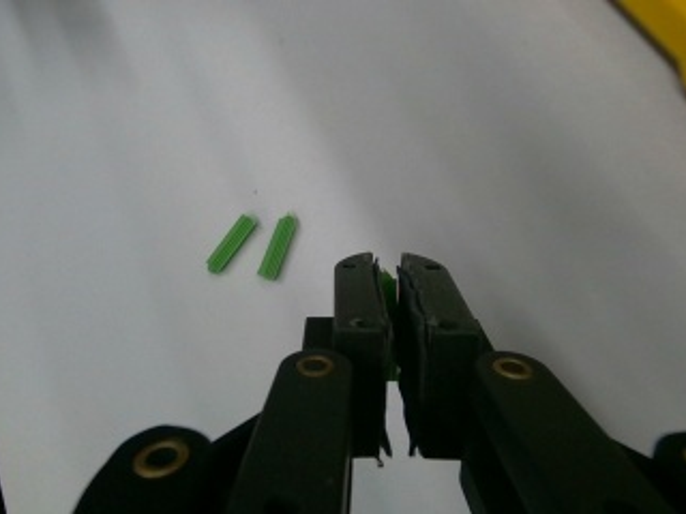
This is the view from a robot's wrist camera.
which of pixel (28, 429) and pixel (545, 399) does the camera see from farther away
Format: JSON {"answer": "pixel (28, 429)"}
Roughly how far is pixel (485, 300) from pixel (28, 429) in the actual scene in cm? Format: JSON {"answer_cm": 17.4}
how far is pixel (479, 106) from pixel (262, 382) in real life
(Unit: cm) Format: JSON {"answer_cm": 13.4}
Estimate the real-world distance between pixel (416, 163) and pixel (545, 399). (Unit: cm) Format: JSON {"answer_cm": 12.9}
